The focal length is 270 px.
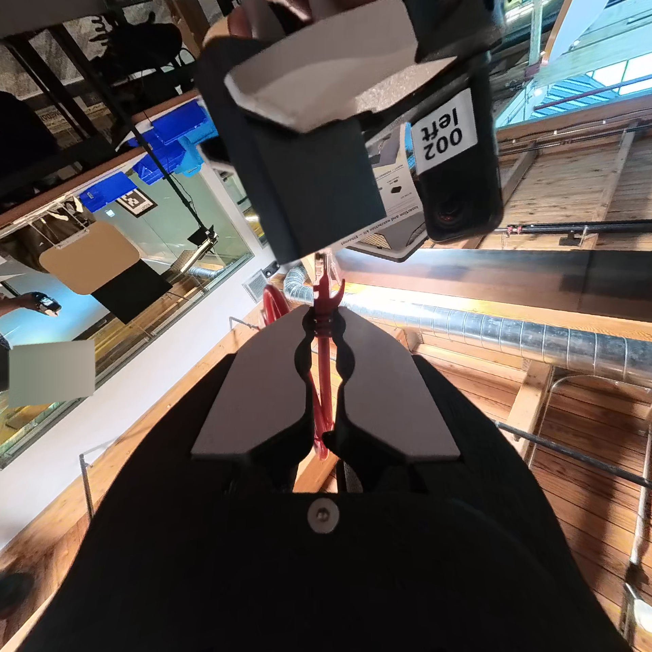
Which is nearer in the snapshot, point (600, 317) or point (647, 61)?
point (600, 317)

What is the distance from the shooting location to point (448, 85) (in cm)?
12.7

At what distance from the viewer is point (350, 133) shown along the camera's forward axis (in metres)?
0.10

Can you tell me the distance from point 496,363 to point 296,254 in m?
3.03

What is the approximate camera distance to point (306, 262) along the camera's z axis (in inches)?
135.51

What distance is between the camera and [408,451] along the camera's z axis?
0.213 ft

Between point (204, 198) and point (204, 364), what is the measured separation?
2.32m

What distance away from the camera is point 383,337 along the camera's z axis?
0.341 feet

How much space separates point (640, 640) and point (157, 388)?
4.53 m

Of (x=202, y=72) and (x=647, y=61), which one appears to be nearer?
(x=202, y=72)

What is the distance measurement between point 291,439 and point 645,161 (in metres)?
6.09

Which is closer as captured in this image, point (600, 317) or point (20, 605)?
point (600, 317)

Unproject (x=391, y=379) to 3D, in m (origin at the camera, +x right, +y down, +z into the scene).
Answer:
(0.020, 0.017, 0.085)

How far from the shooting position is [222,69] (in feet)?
0.22

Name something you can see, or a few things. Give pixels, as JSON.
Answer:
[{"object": "long red cable", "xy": [324, 374]}]

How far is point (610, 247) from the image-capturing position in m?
2.93

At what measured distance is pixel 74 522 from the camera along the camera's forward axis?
327.2 cm

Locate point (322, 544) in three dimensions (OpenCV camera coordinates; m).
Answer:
(-0.001, 0.037, 0.046)
